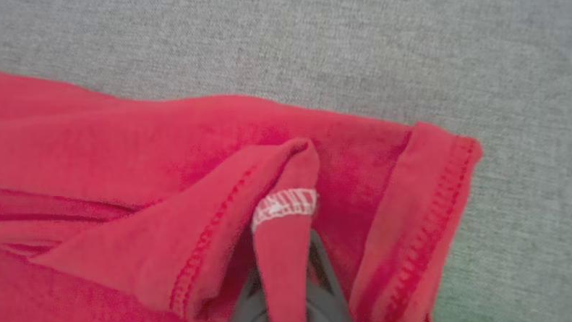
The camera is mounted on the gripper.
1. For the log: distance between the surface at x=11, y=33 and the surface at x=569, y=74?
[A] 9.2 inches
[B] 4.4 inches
A
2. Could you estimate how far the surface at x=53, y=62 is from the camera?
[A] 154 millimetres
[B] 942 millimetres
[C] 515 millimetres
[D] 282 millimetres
A
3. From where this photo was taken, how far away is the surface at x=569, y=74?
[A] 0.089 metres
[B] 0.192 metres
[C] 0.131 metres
C
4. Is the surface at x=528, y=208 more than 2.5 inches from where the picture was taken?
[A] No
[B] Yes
B
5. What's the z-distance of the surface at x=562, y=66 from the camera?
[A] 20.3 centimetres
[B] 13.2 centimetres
B
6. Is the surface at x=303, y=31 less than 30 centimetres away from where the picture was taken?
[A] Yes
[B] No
A
